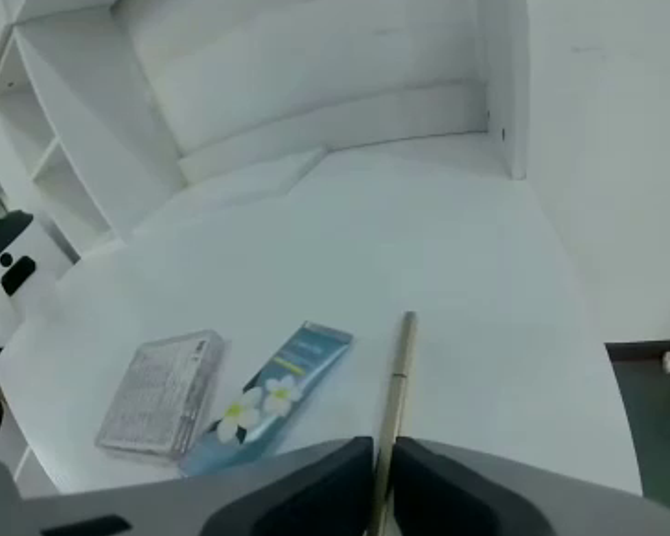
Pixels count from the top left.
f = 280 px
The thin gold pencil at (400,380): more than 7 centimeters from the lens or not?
yes
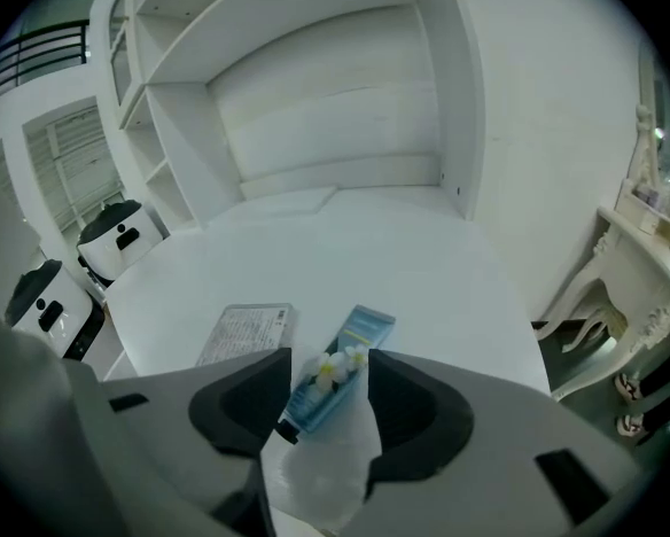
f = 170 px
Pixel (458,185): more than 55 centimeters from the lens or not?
no
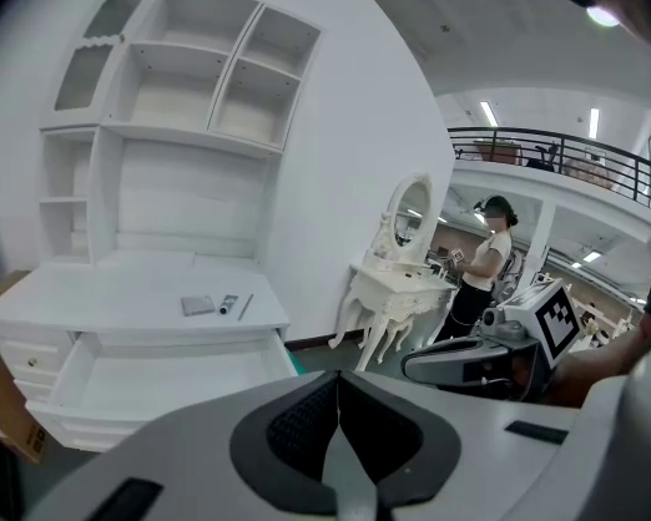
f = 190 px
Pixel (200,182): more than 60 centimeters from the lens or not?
yes
